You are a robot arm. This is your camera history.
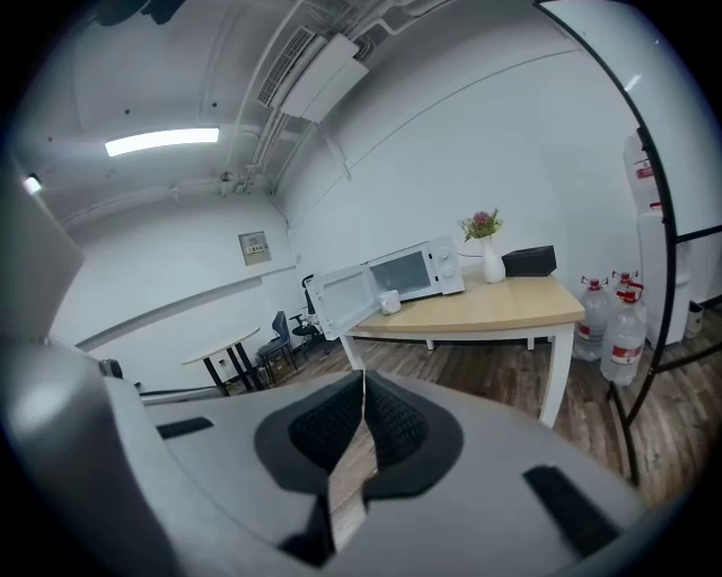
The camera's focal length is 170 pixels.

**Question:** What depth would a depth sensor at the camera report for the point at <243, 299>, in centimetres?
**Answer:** It's 244 cm away.

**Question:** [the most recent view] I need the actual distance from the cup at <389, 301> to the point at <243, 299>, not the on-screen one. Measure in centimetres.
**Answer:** Close to 269 cm.

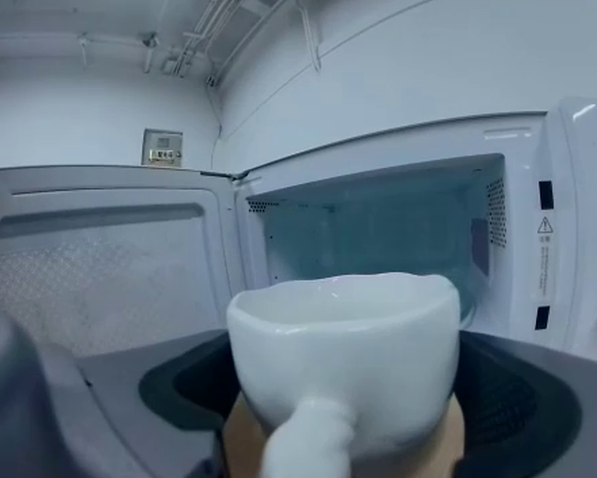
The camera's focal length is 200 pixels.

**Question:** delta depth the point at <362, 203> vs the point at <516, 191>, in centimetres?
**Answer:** Around 33 cm, I think.

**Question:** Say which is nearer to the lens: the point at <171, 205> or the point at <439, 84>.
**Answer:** That's the point at <171, 205>.

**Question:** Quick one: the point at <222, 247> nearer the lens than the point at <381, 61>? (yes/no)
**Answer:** yes

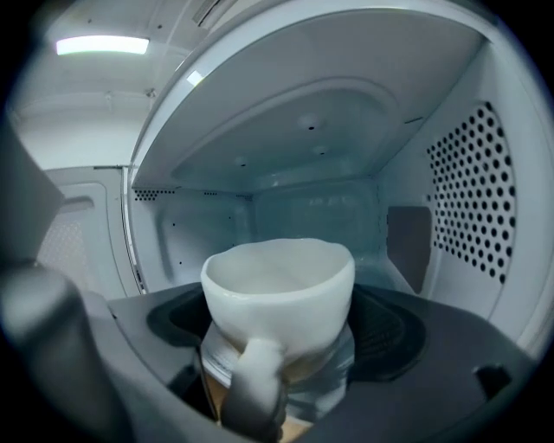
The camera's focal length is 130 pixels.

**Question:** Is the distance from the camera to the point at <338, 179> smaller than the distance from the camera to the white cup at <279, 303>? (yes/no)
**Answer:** no

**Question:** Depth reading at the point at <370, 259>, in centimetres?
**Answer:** Around 22 cm.

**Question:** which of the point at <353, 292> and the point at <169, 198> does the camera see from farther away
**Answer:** That's the point at <169, 198>.

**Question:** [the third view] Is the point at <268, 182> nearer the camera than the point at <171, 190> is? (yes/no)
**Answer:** no

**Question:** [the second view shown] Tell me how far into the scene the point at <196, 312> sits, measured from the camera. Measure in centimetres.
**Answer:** Close to 23 cm.

